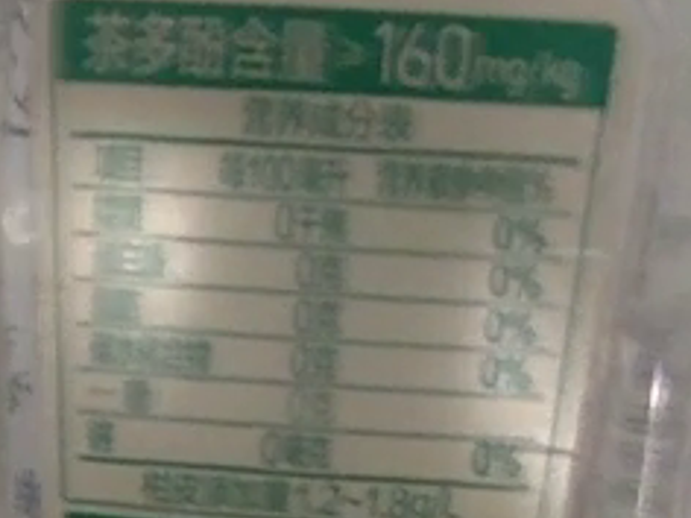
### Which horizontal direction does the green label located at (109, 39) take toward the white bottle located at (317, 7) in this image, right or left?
right

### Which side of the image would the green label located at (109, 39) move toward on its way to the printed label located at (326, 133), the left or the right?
right

